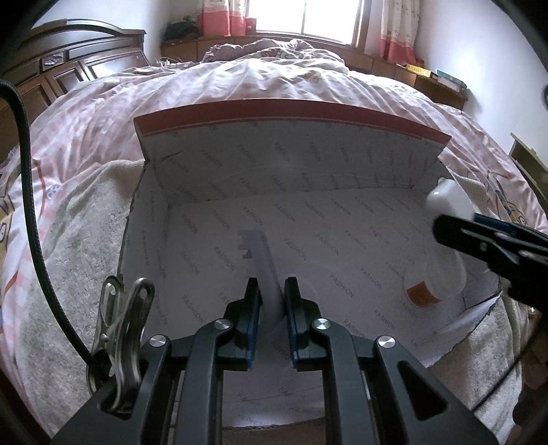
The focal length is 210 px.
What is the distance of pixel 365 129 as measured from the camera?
0.139 meters

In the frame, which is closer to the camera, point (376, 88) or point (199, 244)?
point (199, 244)

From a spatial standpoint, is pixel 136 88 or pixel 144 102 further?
pixel 136 88

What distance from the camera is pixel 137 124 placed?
0.327 ft

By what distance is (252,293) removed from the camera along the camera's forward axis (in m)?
0.104

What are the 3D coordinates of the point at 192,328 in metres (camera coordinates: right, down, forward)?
(-0.053, 0.064, 0.120)

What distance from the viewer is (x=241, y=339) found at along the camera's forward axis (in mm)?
73

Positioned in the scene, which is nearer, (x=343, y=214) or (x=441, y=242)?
(x=441, y=242)

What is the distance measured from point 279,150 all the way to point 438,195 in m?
0.116

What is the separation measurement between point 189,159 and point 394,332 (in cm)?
19.7

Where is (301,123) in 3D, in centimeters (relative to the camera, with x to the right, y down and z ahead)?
(1.9, -7.3, 13.0)

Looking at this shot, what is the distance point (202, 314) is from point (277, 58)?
0.951 meters

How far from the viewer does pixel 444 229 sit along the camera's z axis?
9.5 cm

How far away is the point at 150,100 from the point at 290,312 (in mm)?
423

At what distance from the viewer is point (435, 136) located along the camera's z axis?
0.142m

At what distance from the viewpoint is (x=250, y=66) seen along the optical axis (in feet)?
1.224

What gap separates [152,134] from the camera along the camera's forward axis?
110 mm
